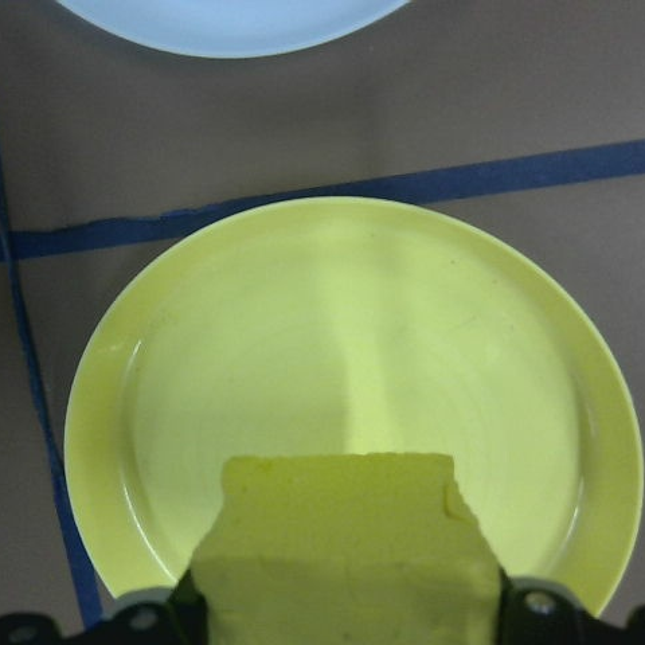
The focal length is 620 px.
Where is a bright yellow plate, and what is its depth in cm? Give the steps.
Location: (328, 323)
Endpoints: (72, 390), (631, 409)
Size in pixels = √((631 − 72)² + (409 − 390)²) = 559 px
Physical size ≈ 19.7 cm
Depth = focal length × physical size / size in pixels = 620 × 19.7 / 559 = 21.8 cm
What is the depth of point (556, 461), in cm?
22.2
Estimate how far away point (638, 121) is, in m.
0.20
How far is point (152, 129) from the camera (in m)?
0.22
